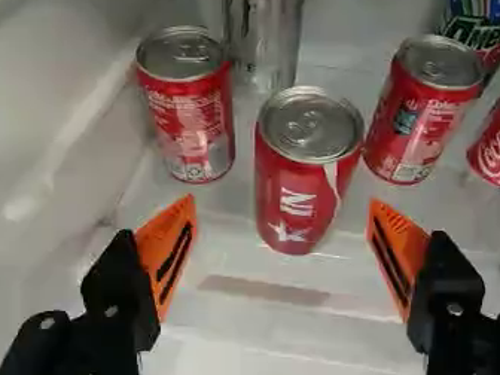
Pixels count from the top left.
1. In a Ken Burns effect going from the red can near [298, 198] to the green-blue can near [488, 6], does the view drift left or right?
Right.
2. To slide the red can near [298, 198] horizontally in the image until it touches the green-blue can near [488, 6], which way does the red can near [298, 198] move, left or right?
Right.
